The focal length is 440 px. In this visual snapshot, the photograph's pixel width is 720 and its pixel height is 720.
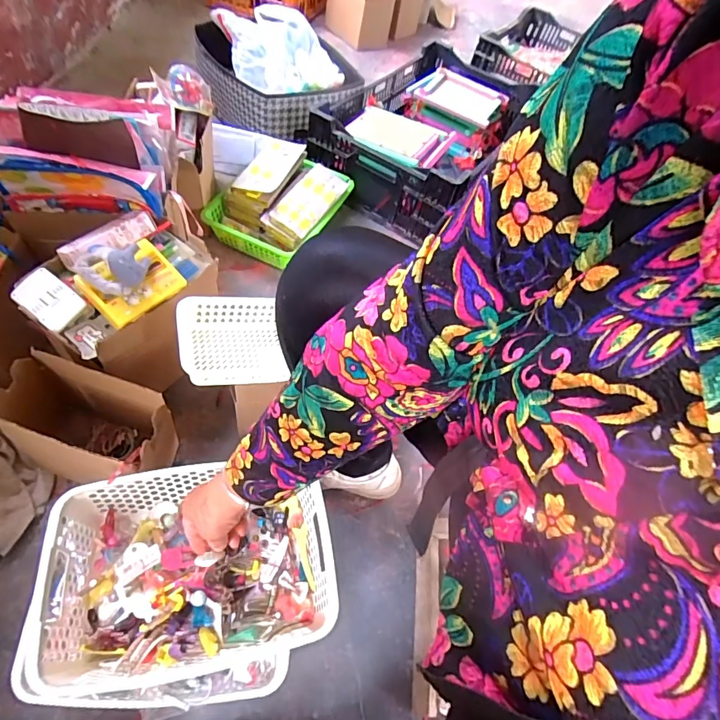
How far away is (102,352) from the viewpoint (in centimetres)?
56.7

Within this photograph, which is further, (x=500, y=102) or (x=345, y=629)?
(x=500, y=102)

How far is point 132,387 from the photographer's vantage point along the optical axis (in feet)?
1.86

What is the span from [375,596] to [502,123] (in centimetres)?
132.3

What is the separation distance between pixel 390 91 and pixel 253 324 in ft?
3.23

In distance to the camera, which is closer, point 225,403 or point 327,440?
point 327,440

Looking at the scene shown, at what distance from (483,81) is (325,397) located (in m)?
1.34

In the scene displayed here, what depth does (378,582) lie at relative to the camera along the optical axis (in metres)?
0.67

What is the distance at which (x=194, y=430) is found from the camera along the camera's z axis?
74.3cm

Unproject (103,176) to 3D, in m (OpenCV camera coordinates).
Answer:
(-0.371, -0.264, 0.607)

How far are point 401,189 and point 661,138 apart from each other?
0.94 metres

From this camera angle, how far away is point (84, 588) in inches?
18.93

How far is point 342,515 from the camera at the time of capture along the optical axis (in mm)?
703

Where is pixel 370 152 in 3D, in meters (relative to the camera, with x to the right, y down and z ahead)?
(0.020, -0.479, 1.014)

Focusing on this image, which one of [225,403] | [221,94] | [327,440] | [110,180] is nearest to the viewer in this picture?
[327,440]

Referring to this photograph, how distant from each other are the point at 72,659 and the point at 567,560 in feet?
1.72

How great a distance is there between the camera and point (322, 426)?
347 mm

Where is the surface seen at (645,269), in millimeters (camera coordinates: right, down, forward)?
(106, -34, 173)

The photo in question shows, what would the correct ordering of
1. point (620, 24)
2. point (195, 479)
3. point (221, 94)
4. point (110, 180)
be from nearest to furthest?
point (620, 24), point (195, 479), point (110, 180), point (221, 94)

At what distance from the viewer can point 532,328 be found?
0.22 metres

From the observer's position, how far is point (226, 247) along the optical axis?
990 mm

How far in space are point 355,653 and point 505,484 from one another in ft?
1.64

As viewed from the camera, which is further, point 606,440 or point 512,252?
point 512,252
